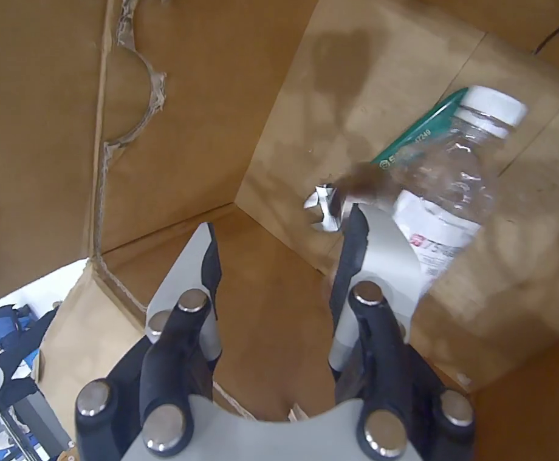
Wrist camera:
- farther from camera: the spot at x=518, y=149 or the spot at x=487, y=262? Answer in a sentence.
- The spot at x=487, y=262 is further away.
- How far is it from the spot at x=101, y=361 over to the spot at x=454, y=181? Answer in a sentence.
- It comes to 24.4 centimeters.
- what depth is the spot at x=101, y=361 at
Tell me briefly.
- Approximately 18.8 centimeters.
